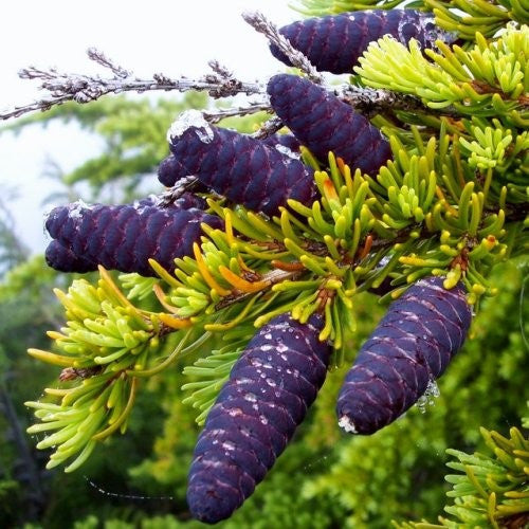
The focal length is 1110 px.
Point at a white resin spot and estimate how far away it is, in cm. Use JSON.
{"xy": [188, 124], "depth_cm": 27.5}
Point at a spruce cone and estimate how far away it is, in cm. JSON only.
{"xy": [255, 414], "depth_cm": 25.8}
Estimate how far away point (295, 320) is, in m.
0.279
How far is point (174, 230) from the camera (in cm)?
29.2
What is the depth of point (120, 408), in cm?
30.1
